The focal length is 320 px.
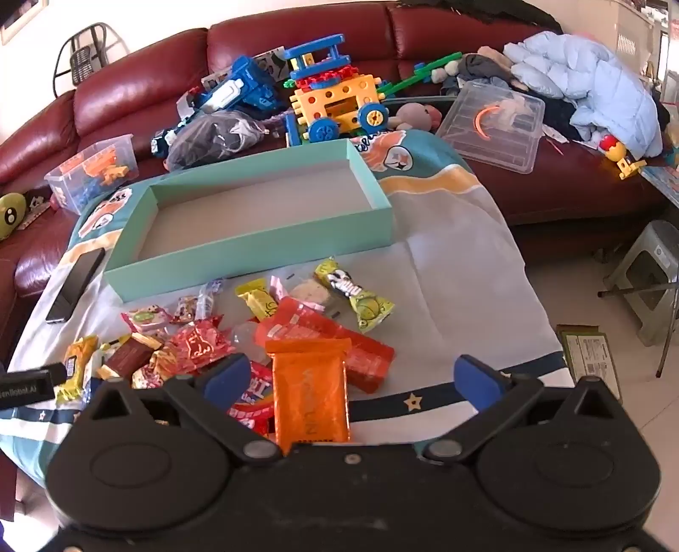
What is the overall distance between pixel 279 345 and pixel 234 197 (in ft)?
1.16

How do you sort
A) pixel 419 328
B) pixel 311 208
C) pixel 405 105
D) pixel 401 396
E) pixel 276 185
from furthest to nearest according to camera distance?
pixel 405 105 > pixel 276 185 > pixel 311 208 > pixel 419 328 > pixel 401 396

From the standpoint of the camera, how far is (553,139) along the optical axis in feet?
2.56

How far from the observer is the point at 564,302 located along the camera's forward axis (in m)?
0.92

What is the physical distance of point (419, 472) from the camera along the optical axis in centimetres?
4.9

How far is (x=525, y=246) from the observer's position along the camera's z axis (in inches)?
30.88

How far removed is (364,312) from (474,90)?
3.069ft

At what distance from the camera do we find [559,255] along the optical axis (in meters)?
0.83

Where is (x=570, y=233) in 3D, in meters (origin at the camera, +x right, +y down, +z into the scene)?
(0.671, -0.146, 0.786)

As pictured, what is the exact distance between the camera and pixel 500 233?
40.4 cm

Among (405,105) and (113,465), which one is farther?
(405,105)

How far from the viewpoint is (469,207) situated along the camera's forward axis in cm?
44.2

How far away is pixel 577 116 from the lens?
0.76 meters

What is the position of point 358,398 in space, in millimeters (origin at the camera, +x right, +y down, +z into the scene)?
(6, 101, 260)

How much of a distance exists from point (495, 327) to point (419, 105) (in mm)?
751

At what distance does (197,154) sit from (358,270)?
61.2 cm

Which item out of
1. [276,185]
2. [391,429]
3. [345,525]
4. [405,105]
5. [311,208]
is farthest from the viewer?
[405,105]

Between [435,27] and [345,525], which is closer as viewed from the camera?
[345,525]

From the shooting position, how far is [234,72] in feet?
2.46

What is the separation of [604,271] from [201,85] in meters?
1.66

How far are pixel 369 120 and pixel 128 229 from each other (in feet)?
1.76

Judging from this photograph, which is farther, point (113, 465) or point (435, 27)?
point (435, 27)

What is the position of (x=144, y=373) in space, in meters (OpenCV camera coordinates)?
(-0.187, 0.084, 0.234)
